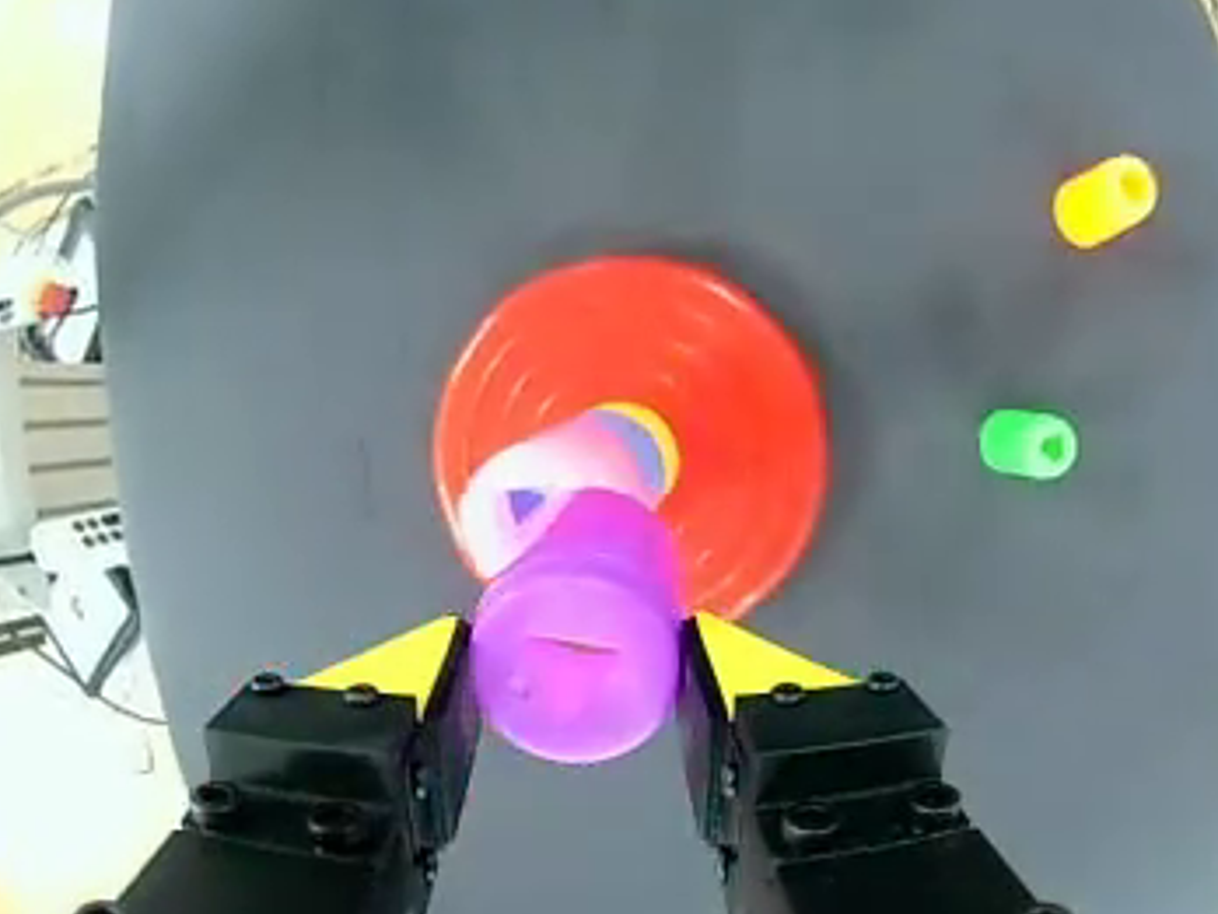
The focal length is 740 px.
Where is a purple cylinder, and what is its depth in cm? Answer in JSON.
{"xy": [579, 625], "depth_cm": 10.2}
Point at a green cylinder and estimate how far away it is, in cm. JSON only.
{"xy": [1020, 442], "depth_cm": 26.2}
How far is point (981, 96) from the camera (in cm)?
29.6
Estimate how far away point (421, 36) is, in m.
0.352
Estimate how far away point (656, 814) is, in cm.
32.1
